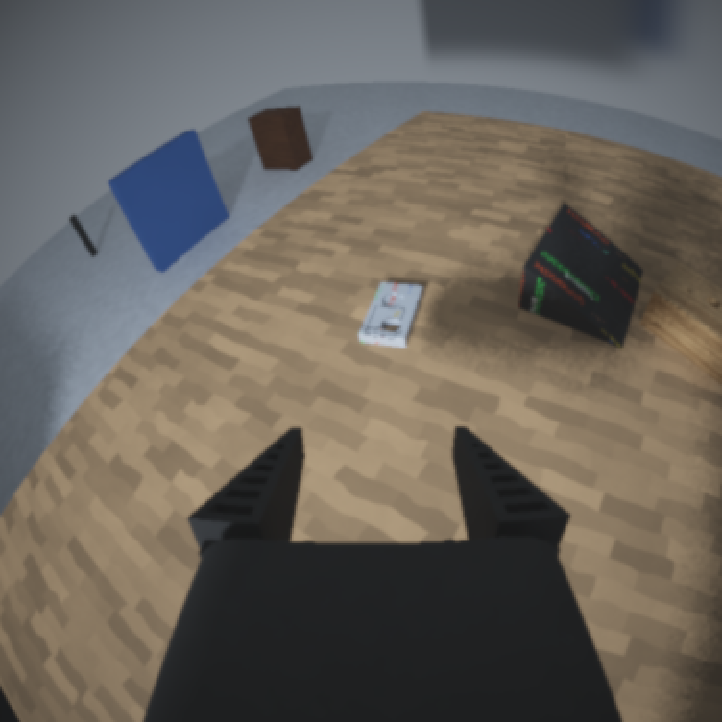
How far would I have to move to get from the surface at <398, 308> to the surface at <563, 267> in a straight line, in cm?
14.3cm
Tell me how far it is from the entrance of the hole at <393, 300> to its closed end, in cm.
0.3cm
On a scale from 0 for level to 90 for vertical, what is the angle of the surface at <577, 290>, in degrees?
25°
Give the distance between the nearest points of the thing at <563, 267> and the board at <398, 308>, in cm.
8.4cm
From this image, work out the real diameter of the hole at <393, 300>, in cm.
1.9cm
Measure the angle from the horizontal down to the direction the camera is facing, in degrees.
49°
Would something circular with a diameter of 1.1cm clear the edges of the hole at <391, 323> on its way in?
yes
